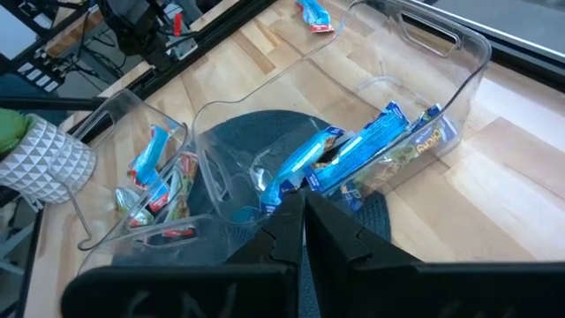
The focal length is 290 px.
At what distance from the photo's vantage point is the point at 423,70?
1.178 ft

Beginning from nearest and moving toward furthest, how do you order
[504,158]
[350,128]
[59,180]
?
[504,158] < [350,128] < [59,180]

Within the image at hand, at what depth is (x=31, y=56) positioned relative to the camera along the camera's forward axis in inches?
54.21

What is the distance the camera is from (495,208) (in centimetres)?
24.8

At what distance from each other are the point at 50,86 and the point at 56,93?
39 mm

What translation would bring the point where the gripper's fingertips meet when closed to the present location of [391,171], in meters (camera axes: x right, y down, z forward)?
(0.100, -0.005, 0.177)

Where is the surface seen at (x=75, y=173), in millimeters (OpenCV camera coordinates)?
(-385, 30, 535)

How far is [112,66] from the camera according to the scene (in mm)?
1584

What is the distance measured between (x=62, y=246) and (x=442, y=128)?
0.596 m

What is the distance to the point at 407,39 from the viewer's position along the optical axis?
0.398 m

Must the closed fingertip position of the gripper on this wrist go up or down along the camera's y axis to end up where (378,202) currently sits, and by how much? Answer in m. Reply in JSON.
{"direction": "down", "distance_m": 0.027}

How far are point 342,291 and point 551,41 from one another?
1692 millimetres

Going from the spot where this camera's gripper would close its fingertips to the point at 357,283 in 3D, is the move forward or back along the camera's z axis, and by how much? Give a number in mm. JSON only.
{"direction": "back", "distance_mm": 52}

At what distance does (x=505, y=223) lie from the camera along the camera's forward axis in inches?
9.42

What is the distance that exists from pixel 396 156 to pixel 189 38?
0.544 metres

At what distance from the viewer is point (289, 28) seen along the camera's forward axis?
542 mm

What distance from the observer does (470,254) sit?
0.782 ft

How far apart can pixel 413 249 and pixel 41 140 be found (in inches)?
23.25

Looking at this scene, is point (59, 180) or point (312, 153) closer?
point (312, 153)

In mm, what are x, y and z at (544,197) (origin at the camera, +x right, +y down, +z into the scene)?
(220, 33, 237)

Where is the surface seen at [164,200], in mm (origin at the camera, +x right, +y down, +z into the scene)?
(-164, 61, 407)

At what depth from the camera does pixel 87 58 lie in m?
1.460

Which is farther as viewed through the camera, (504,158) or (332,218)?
(504,158)

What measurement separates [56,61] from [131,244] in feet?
5.237

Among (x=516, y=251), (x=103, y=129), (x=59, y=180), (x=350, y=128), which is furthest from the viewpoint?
(x=103, y=129)

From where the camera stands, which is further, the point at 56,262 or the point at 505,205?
the point at 56,262

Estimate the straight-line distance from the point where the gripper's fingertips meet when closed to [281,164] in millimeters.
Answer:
263
